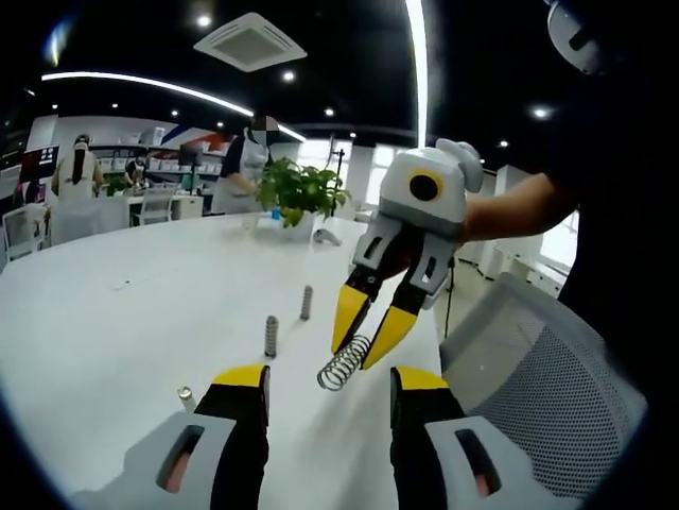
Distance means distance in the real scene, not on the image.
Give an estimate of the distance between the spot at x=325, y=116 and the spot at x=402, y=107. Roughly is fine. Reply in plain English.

Just about 1.7 meters.

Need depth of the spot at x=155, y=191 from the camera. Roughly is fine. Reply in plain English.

It's about 2.1 meters away.

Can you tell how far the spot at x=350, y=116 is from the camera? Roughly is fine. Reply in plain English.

It's roughly 3.9 meters from the lens.

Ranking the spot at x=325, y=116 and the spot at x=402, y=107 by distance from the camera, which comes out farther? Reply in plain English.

The spot at x=325, y=116 is further away.

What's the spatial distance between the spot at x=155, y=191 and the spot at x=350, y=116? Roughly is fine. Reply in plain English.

Just about 3.9 meters.

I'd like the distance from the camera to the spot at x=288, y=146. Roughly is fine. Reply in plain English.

The camera is 5.2 meters from the spot at x=288, y=146.

